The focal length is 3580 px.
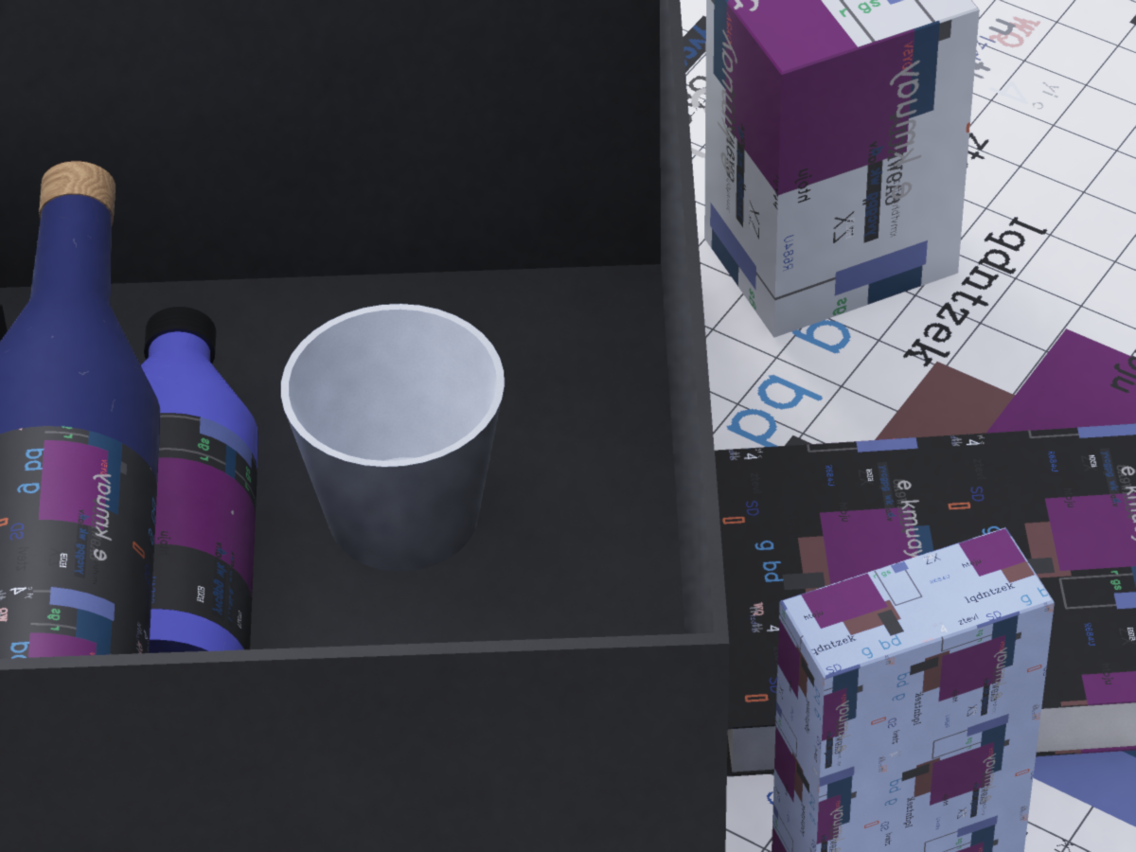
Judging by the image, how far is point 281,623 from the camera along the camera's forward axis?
1.46 metres

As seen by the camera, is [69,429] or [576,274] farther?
[576,274]

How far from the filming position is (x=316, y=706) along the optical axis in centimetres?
118.3

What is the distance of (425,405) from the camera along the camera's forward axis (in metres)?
1.49

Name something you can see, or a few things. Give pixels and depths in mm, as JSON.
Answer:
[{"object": "bottle", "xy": [75, 444], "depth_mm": 1336}, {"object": "box", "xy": [836, 149], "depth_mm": 1496}]

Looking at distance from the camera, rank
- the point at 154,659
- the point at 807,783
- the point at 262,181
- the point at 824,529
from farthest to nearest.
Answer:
the point at 262,181, the point at 824,529, the point at 807,783, the point at 154,659

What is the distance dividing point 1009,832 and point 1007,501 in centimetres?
18.1

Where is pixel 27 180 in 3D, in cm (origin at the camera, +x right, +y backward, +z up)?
(-23.3, -154.4, 10.6)

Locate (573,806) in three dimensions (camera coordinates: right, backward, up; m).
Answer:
(0.002, -1.227, -0.130)

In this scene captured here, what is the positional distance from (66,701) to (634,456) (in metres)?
0.40

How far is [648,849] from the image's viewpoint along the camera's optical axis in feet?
4.09

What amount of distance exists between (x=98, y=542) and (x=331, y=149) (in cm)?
28.2

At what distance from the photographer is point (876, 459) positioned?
147.2 cm

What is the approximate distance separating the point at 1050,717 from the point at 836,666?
8.17 inches

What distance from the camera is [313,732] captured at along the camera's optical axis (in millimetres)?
1192

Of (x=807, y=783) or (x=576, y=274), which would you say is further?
(x=576, y=274)

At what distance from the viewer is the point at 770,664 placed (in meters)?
1.40

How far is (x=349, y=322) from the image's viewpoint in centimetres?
146.3
